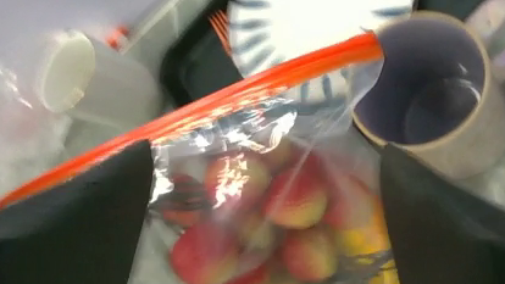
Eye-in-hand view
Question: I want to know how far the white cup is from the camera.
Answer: 515 mm

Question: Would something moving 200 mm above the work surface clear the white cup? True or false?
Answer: True

